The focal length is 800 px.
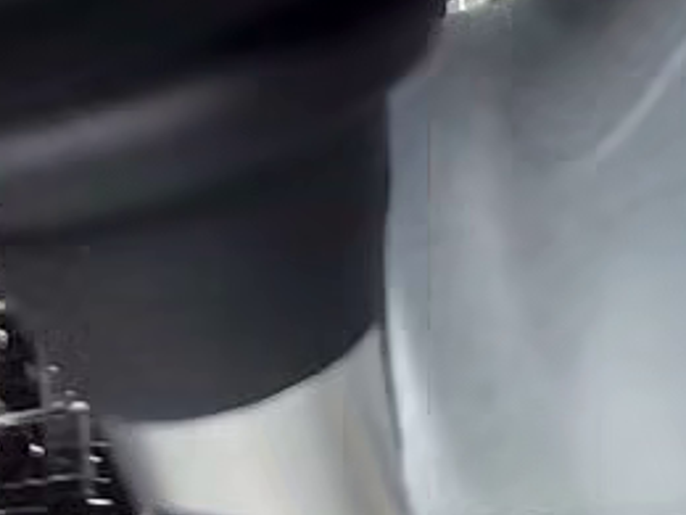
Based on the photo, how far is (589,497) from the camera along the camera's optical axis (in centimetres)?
11.0

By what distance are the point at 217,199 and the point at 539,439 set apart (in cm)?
7.3

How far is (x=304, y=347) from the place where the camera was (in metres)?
0.067

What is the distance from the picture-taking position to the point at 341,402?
72mm

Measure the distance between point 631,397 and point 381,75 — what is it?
0.069 meters

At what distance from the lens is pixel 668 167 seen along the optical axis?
0.104 meters

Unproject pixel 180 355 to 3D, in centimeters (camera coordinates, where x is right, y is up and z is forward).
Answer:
(-1.3, -0.8, 6.5)

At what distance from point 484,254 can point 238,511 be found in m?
0.056

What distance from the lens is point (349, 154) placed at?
6.1cm

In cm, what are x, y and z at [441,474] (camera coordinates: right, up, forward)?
(1.5, -3.1, 11.6)

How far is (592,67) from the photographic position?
0.349 ft

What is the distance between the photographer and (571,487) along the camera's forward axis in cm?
11.1

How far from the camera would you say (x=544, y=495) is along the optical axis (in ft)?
0.368

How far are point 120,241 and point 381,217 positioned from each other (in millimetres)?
23

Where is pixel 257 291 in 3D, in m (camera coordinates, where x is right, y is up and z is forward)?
(-0.007, -0.003, 0.062)

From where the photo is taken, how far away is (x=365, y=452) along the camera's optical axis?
0.248ft

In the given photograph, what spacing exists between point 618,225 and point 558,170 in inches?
0.44
